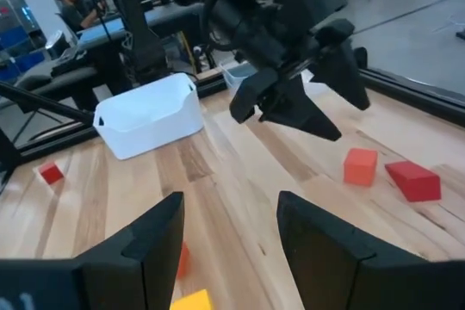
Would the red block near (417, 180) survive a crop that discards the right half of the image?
no
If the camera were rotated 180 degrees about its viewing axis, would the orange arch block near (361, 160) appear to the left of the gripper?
yes
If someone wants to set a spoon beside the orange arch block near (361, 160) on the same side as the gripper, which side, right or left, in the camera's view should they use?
left
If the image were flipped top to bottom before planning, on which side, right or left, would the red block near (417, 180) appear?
right
